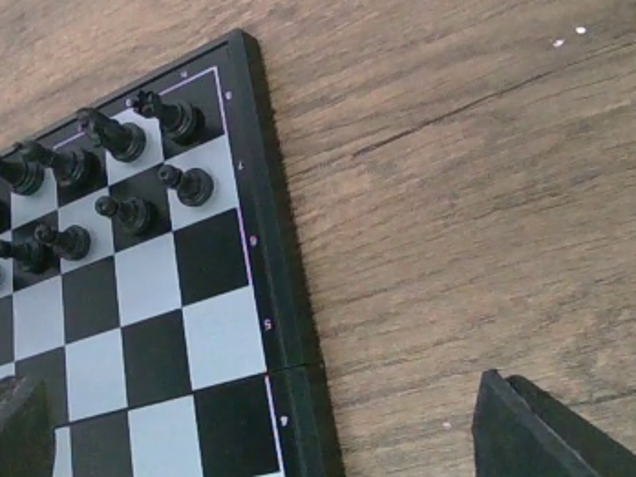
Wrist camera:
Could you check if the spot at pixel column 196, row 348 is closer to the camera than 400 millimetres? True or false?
True.

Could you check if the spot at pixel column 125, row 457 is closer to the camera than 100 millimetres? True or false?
False.

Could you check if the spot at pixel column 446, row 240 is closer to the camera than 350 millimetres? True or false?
True.

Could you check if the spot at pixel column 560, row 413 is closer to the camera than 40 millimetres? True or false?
False.

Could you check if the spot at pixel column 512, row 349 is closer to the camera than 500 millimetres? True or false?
True.

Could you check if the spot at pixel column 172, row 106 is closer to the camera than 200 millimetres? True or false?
False.

